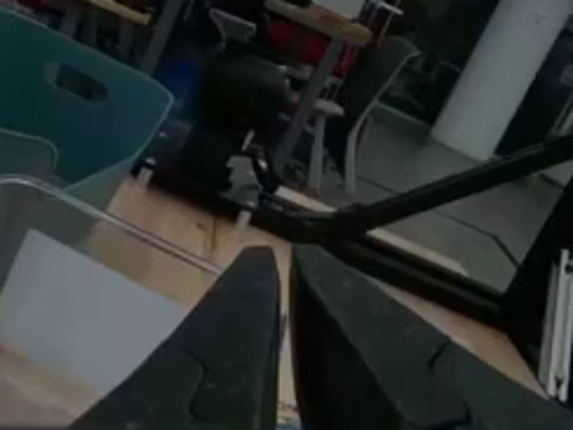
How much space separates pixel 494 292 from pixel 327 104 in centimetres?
234.3

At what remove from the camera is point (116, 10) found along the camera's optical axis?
2697 mm

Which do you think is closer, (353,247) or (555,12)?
(353,247)

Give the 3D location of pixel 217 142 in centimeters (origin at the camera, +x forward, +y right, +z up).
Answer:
(76.7, -7.1, 7.5)

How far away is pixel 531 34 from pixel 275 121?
4356 millimetres

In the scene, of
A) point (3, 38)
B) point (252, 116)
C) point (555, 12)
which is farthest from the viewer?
point (555, 12)

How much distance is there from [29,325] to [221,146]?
414 millimetres

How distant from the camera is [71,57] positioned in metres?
0.61

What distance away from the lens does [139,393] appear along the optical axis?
0.07 m

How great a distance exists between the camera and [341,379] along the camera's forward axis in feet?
0.27

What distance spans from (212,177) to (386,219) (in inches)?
7.31

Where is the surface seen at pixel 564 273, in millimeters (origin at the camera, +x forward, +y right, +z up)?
(801, 279, -57)

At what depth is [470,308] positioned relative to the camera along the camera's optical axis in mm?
832

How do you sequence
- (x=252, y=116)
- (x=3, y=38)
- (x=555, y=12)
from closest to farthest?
1. (x=3, y=38)
2. (x=252, y=116)
3. (x=555, y=12)

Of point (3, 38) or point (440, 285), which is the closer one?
point (3, 38)

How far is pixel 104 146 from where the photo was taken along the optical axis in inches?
23.96

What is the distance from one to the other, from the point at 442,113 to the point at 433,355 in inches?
196.70

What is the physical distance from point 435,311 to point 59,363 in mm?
499

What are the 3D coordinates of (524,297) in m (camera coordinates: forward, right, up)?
(0.823, 0.246, -0.084)

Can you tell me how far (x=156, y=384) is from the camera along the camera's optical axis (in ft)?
0.22

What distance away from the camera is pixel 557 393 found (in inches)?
28.79

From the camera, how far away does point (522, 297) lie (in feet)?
2.71

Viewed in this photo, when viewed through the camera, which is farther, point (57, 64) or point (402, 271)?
point (402, 271)
